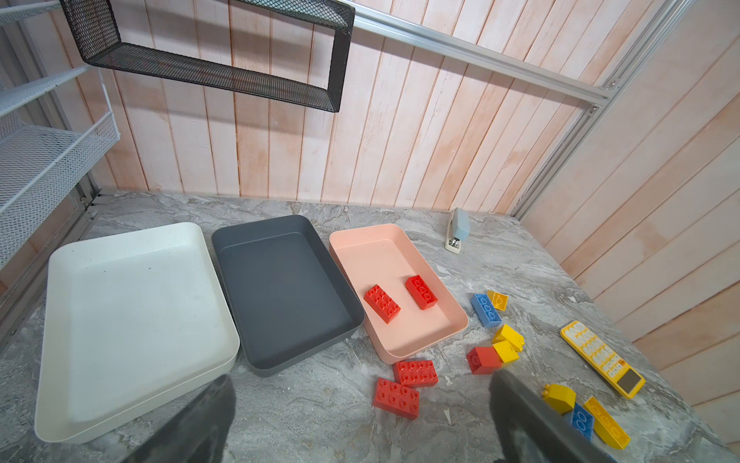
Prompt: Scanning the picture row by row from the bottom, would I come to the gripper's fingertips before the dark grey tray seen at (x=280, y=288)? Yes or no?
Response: Yes.

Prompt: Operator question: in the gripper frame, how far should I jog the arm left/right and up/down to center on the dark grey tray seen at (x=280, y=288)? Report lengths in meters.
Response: 0.14m left, 0.19m down.

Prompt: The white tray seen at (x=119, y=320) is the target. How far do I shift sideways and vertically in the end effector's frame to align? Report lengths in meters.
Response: 0.34m left, 0.17m down.

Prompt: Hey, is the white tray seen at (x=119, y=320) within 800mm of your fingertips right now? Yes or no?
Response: Yes.

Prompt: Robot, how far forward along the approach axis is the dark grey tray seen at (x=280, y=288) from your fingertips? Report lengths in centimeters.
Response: 32cm.

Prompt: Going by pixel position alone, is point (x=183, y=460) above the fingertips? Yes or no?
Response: No.

